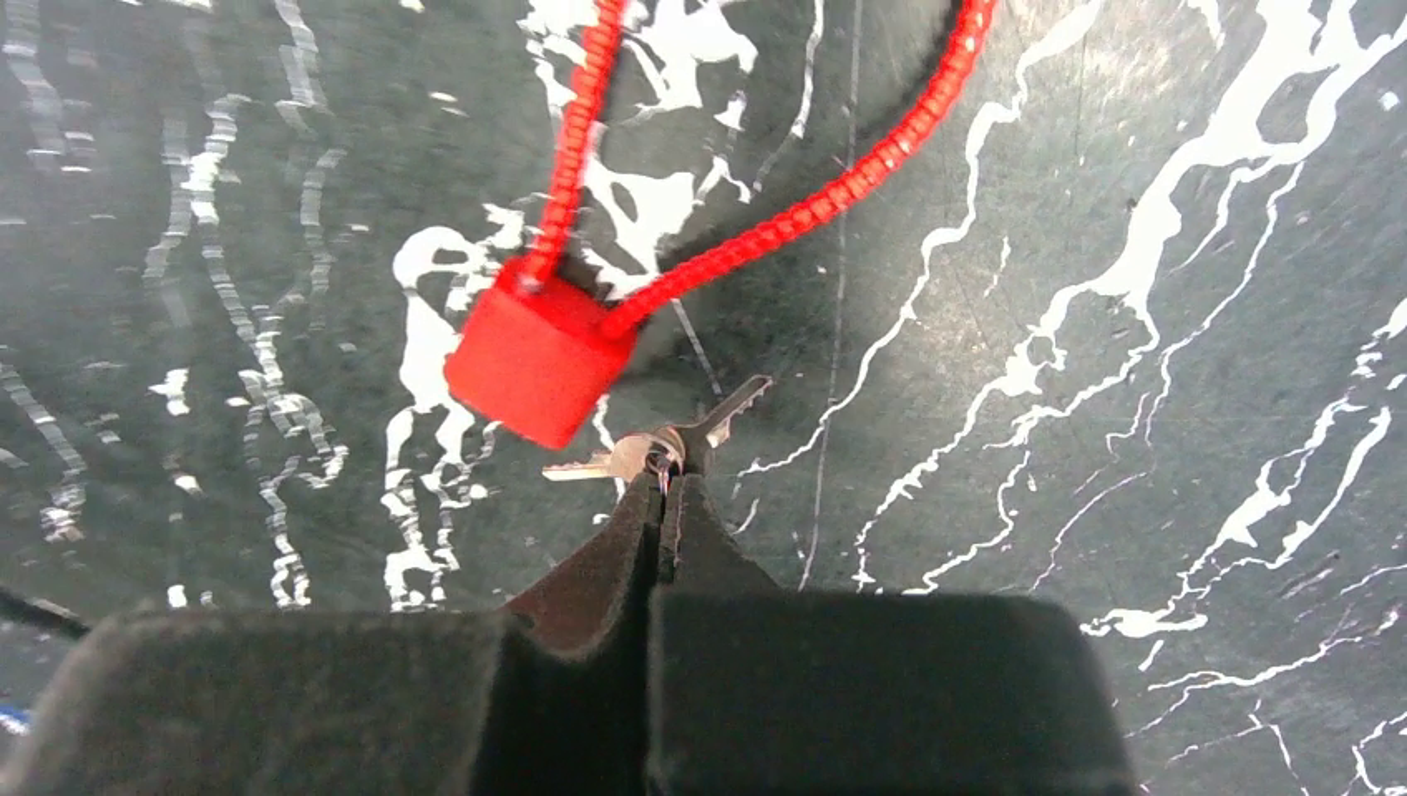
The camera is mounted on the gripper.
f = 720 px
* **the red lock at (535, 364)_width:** 3.2 centimetres
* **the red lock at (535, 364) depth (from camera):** 15.4 centimetres
